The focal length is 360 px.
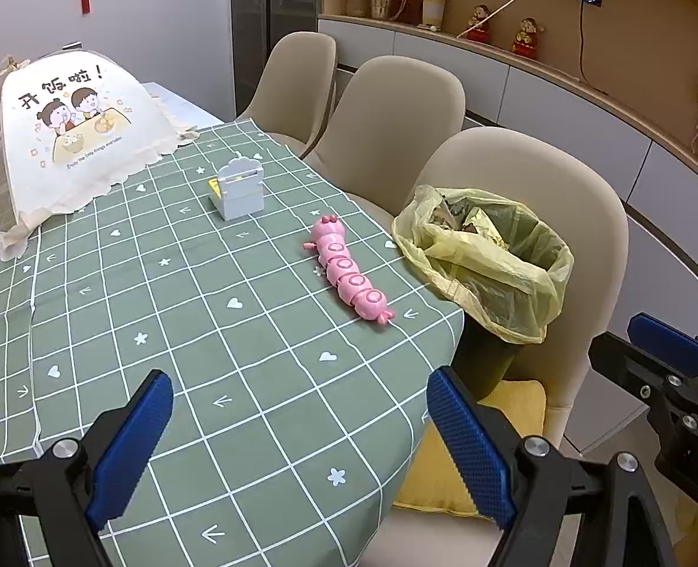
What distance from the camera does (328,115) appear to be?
1222 millimetres

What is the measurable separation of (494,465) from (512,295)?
34.2 cm

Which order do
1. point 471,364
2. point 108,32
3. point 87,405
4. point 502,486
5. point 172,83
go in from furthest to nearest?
1. point 172,83
2. point 108,32
3. point 471,364
4. point 87,405
5. point 502,486

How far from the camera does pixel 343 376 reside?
0.987ft

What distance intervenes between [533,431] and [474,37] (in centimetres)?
116.1

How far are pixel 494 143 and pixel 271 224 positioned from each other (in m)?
0.367

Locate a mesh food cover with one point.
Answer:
(48, 158)

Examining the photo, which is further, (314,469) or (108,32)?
(108,32)

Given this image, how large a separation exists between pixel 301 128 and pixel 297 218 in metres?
1.041

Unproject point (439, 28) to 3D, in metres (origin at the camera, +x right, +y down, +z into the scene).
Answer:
(0.374, -0.934, 1.073)

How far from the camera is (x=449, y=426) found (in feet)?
0.327

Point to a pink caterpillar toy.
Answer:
(352, 279)

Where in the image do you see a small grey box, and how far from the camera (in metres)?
(240,190), 0.419 metres

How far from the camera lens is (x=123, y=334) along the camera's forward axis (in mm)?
296

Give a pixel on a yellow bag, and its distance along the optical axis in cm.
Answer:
(491, 264), 36.9 cm

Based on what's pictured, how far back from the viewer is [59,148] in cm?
39.6

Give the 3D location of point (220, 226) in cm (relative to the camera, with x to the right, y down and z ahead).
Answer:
(-15.8, -7.1, 42.5)

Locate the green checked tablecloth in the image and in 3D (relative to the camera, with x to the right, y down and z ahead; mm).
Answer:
[184,317], at (-157, 33, 321)

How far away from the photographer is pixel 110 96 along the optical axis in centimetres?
47.0

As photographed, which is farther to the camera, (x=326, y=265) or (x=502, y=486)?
(x=326, y=265)

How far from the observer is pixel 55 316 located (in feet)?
0.957

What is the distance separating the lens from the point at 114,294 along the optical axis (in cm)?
32.6
